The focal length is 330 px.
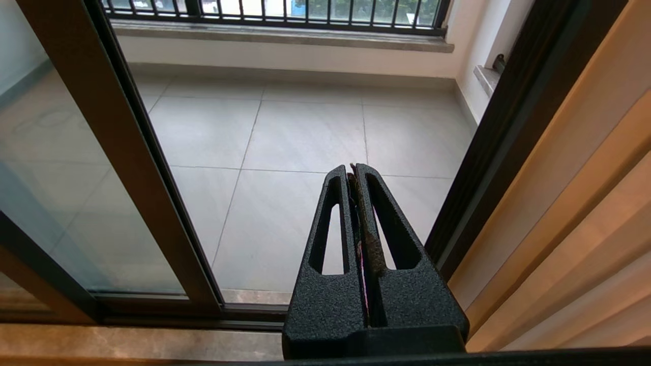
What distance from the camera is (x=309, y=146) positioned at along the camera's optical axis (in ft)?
5.513

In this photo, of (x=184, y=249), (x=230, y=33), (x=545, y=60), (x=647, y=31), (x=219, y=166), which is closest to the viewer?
(x=647, y=31)

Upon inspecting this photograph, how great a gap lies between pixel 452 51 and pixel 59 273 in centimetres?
214.3

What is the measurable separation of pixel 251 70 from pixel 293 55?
289 mm

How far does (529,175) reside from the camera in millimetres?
488

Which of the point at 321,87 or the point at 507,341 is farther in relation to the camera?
the point at 321,87

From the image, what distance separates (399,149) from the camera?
5.589 ft

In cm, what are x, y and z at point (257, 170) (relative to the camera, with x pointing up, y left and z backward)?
(6.2, 32.0, -154.3)

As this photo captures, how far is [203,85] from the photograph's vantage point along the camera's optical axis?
201.6 centimetres

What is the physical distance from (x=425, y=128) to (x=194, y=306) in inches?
57.27

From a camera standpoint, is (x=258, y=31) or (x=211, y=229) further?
(x=258, y=31)

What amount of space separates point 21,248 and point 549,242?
3.511ft

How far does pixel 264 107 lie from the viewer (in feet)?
6.208

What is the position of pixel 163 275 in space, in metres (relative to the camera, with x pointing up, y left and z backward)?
(-0.260, 0.455, -0.916)

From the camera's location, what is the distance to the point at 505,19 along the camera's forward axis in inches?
62.09

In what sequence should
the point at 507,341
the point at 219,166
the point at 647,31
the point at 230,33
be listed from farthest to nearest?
the point at 230,33 → the point at 219,166 → the point at 507,341 → the point at 647,31

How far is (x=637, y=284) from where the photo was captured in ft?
1.198

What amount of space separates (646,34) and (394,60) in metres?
1.820

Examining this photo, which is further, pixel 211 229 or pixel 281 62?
pixel 281 62

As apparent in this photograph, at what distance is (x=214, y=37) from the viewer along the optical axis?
190.9 centimetres

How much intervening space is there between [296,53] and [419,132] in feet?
2.905

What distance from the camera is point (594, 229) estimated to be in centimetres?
41.1

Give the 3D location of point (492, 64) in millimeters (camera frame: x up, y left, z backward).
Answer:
(643, -904, -1737)
